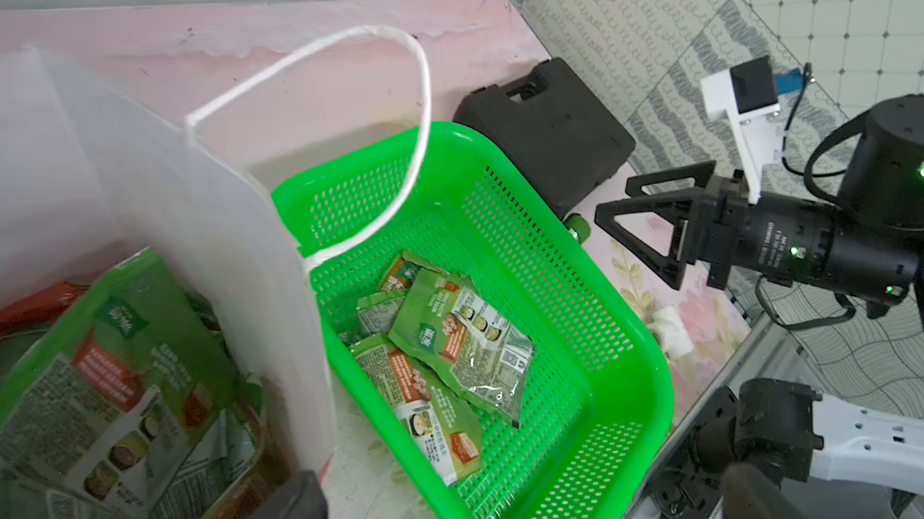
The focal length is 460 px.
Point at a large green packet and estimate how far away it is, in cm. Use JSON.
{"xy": [71, 453], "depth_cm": 24.0}
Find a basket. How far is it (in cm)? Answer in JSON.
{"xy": [530, 515], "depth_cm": 42.4}
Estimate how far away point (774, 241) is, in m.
0.323
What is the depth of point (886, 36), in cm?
55.7
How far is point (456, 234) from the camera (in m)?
0.551
